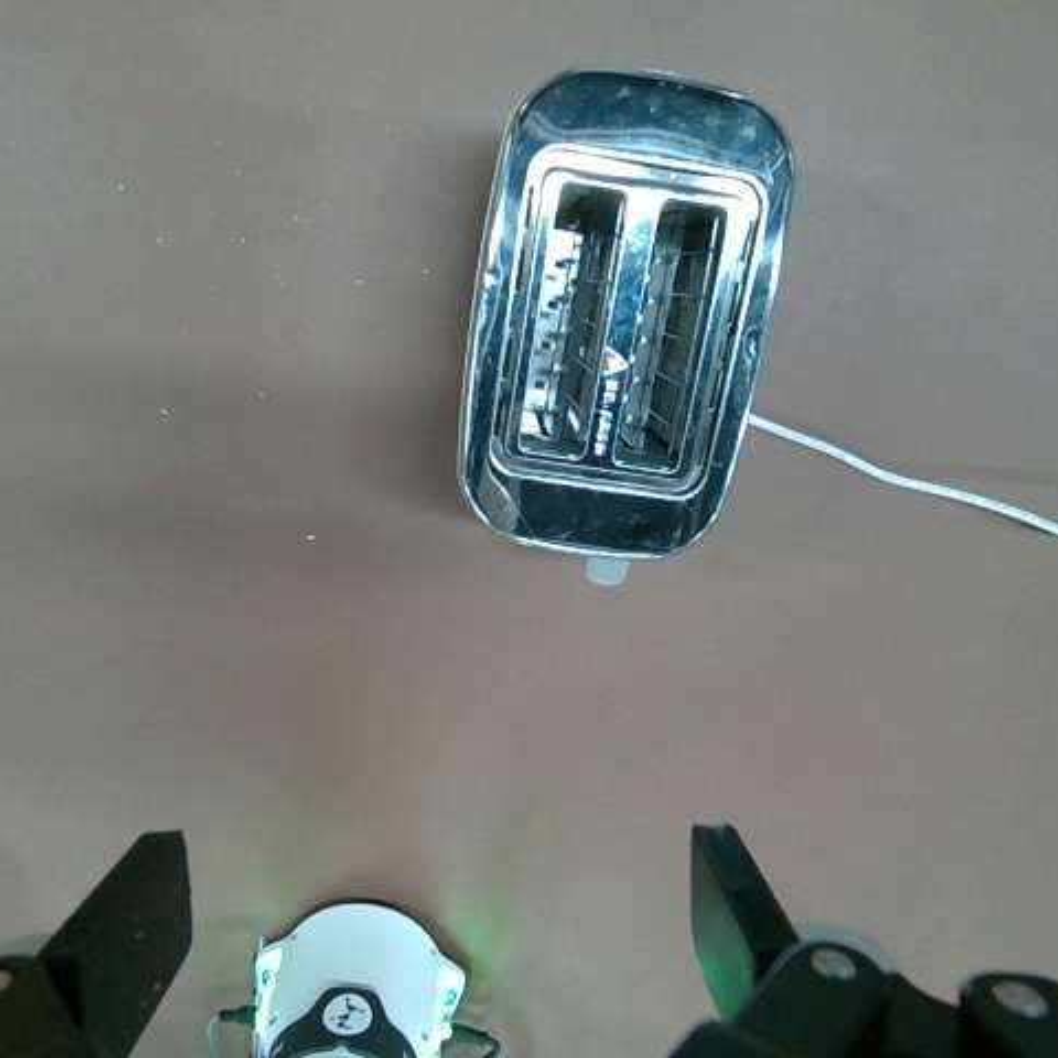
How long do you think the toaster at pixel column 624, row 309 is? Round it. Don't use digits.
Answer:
Twenty-four centimetres.
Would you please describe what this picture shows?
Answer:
A shiny metal two-slot toaster with a pale cord sits on a plain brownish surface, with dark gripper fingers and a white device with glowing green lights at the bottom edge.
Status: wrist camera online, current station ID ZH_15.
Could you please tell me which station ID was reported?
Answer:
The reported station ID is ZH_15.
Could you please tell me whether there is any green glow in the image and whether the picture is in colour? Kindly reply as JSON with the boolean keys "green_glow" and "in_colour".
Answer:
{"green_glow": true, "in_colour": true}
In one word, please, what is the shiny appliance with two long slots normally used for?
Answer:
Toasting
